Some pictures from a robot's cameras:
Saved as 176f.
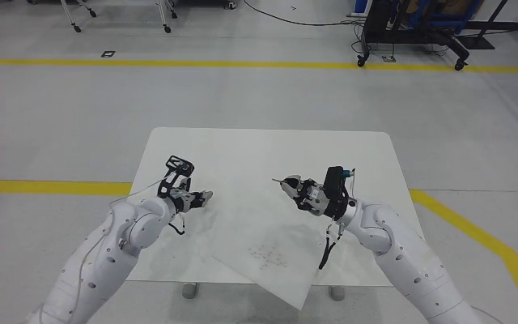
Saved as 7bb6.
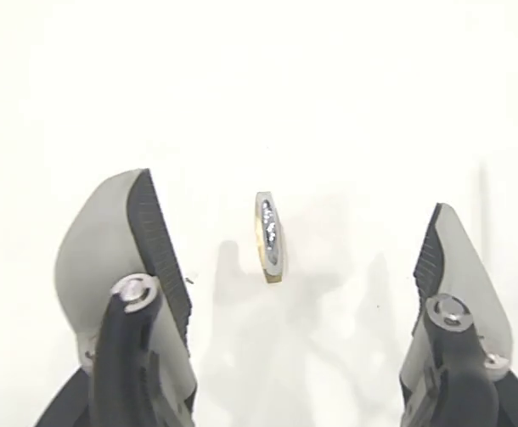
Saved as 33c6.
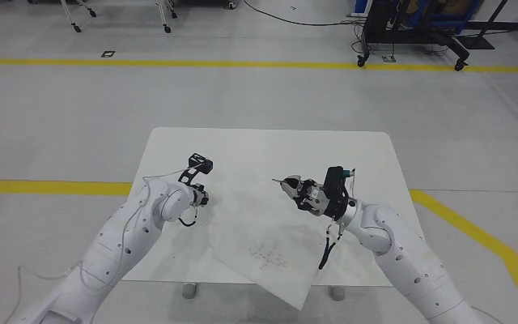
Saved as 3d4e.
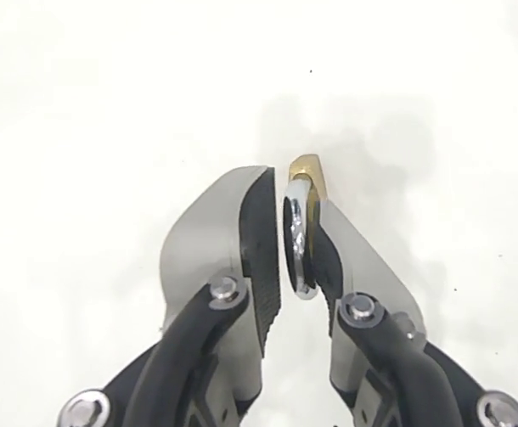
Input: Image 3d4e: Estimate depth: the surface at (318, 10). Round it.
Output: approximately 15cm
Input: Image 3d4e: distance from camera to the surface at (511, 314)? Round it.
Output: approximately 17cm
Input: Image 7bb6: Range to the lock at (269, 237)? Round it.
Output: approximately 17cm
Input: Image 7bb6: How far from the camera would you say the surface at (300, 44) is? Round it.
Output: approximately 25cm
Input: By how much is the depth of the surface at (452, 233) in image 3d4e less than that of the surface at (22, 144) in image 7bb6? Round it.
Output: 8cm
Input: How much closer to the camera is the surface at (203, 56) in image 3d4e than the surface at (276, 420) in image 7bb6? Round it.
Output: 5cm
